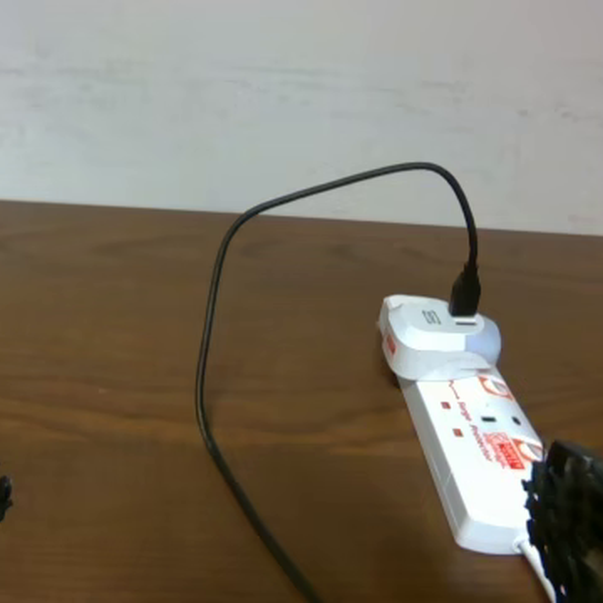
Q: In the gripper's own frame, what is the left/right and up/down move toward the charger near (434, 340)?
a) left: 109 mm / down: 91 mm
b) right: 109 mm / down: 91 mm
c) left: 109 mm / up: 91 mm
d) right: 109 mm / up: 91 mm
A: b
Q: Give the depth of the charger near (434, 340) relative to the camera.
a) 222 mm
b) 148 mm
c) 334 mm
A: c
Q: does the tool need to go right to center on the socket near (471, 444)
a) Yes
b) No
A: a
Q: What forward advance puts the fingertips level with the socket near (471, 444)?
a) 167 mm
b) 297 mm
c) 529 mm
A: a
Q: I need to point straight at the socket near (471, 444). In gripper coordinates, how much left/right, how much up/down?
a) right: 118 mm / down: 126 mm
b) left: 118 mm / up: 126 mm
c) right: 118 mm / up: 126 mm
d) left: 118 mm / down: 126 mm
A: a
